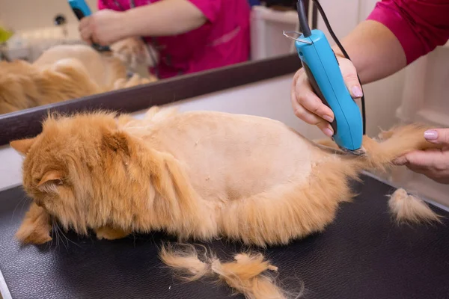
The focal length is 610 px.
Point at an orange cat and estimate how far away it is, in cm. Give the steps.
Position in the image: (190, 176)
Opposite edges: (25, 176), (432, 146)
Size in the image = √((432 - 25)² + (176 - 146)²) = 408 px
Real size ≈ 54.9 cm
Depth = focal length × real size / size in the image = 610 × 54.9 / 408 = 82.1 cm
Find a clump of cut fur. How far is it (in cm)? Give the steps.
Position in the image: (411, 208)
Opposite edges: (388, 199), (441, 222)
Size in the image = √((441 - 388)² + (222 - 199)²) = 58 px
Real size ≈ 8.3 cm
Depth = focal length × real size / size in the image = 610 × 8.3 / 58 = 87.3 cm
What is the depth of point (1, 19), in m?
1.103
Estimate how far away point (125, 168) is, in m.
0.814
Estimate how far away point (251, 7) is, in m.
1.340
